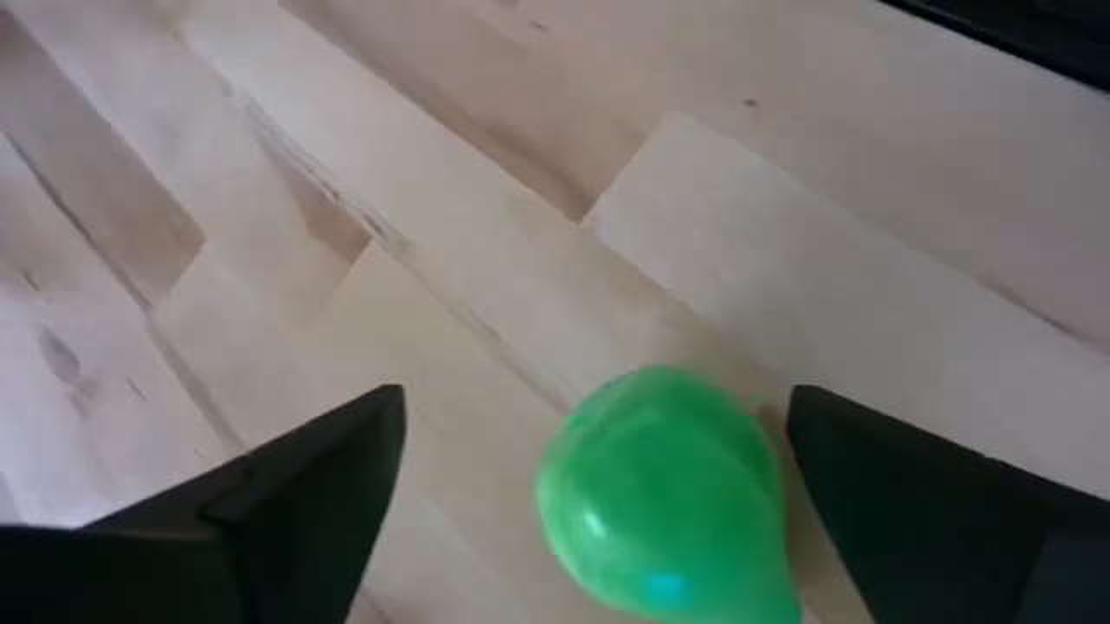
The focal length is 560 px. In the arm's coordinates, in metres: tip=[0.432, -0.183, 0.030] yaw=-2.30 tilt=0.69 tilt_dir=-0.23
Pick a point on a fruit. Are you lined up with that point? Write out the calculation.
Fruit: pixel (668, 491)
Going straight down, the gripper lands at: (611, 414)
Gap right in the image ≈ 0.013 m
Gap up in the image ≈ -0.014 m
Image right, in the arm's axes = (cos(yaw), sin(yaw)) = (cos(-2.30), sin(-2.30)) = (-0.666, -0.746)
Image up, in the arm's axes = (-sin(yaw), cos(yaw)) = (0.746, -0.666)
Move = gap right × image right + gap up × image up = 0.013 × (-0.666, -0.746) + (-0.014) × (0.746, -0.666) = (-0.019, 0.000) m
Target = tip + move = (0.432, -0.183) + (-0.019, 0.000) = (0.413, -0.183) m
Distance to move = √((-0.019)² + 0.000²) = 0.019 m
Lined up (within 0.02 m)? 0.019 < 0.02, so yes
